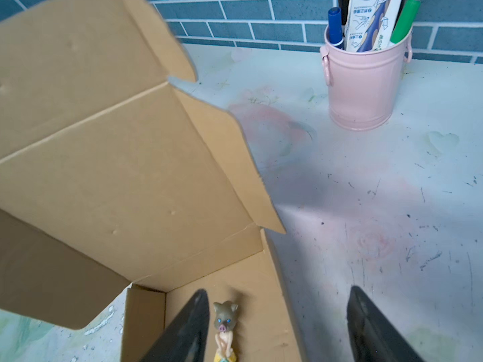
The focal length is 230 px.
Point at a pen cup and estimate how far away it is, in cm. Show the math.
Location: (361, 75)
Endpoints: (325, 79), (400, 79)
Size in pixels = 400 - 325 = 75 px
Actual size: about 9.2 cm
Depth = focal length * actual size / size in pixels = 230 * 9.2 / 75 = 28.2 cm
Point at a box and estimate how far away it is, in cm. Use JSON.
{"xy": [110, 190], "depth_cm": 17.1}
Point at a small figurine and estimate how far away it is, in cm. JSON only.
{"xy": [225, 309], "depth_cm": 23.6}
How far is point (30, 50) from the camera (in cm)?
11.6
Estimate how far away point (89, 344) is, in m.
0.27
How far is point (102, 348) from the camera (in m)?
0.27
